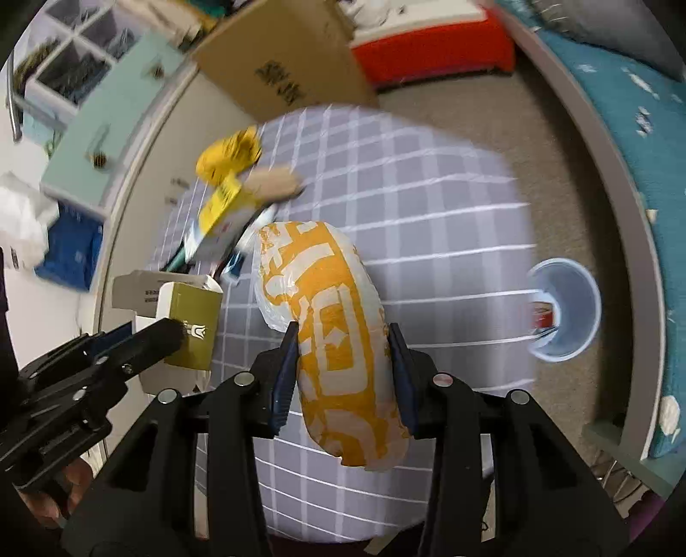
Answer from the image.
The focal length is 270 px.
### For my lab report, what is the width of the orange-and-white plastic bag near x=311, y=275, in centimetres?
3.7

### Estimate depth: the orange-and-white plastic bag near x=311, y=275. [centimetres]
11.4

